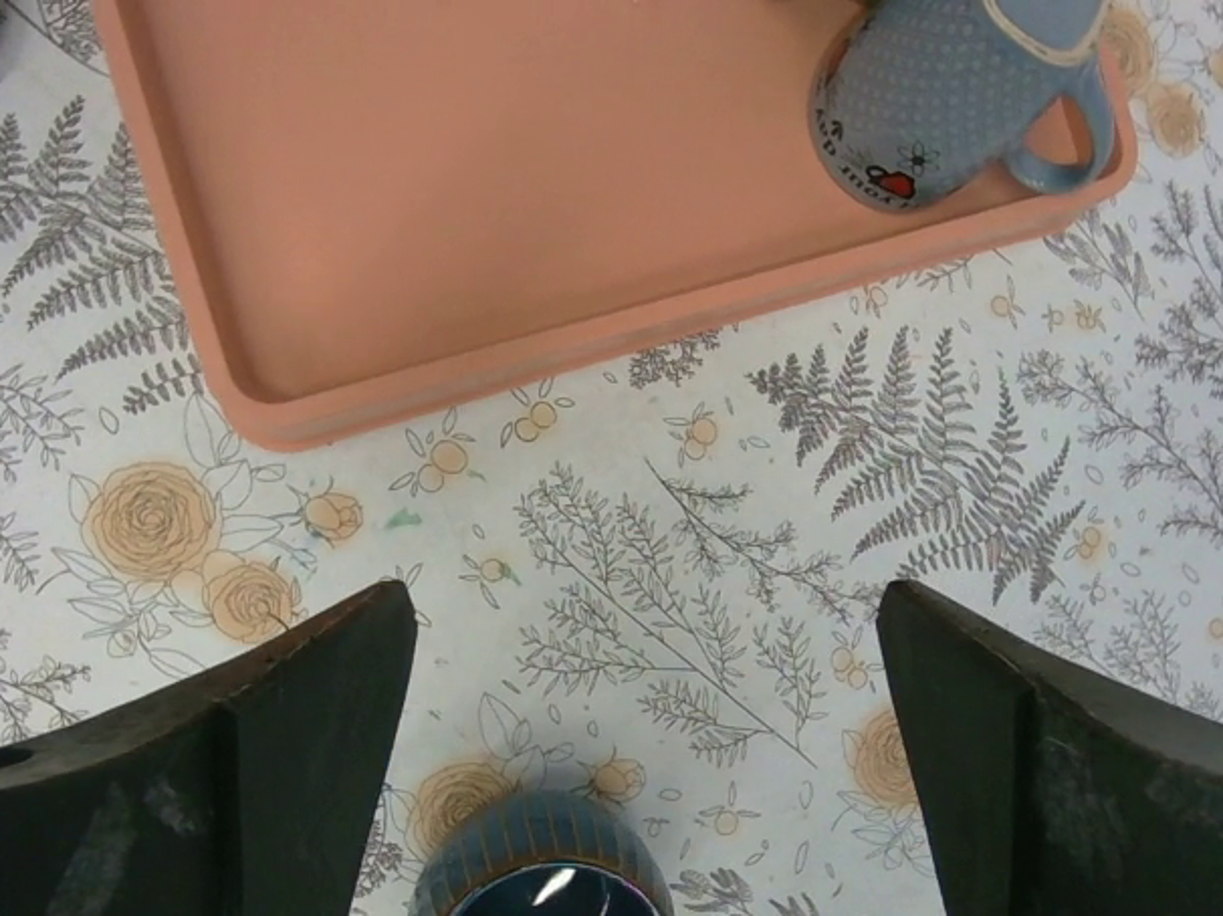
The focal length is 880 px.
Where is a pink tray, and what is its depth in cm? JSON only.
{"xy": [483, 192], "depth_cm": 29.7}
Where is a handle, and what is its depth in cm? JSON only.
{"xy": [1048, 176], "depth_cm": 31.9}
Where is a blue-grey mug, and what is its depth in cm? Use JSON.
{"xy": [947, 71], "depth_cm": 25.9}
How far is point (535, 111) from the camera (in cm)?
30.1
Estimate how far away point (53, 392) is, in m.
0.281
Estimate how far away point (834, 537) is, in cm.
34.4
